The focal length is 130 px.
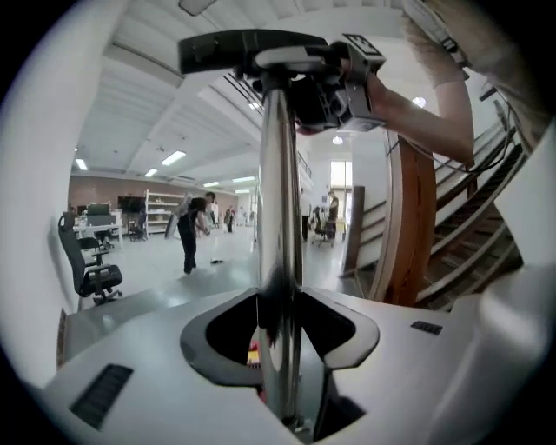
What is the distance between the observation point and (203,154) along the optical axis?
339.8 centimetres

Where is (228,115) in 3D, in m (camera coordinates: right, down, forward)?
(-0.791, -1.725, 1.656)

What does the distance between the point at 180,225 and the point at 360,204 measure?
261.9 cm

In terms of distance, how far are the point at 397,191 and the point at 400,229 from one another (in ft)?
0.498

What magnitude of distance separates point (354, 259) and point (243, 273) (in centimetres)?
155.9

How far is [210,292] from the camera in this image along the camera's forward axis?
4.128 feet

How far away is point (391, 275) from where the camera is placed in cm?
36.9

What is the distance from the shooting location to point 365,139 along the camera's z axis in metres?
1.525

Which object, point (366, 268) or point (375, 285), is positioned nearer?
point (375, 285)

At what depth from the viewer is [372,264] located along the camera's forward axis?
1460mm

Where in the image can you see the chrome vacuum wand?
(281, 191)

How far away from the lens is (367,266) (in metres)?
1.492

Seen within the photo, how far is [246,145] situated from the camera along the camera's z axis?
3.040 metres

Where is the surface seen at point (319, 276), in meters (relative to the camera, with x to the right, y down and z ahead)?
(0.578, 0.743, 1.733)

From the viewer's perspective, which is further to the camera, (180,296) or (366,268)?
(366,268)

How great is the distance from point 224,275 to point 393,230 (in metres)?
1.876

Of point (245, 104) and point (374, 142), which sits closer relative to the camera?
point (374, 142)

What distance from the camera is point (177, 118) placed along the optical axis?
171.1cm
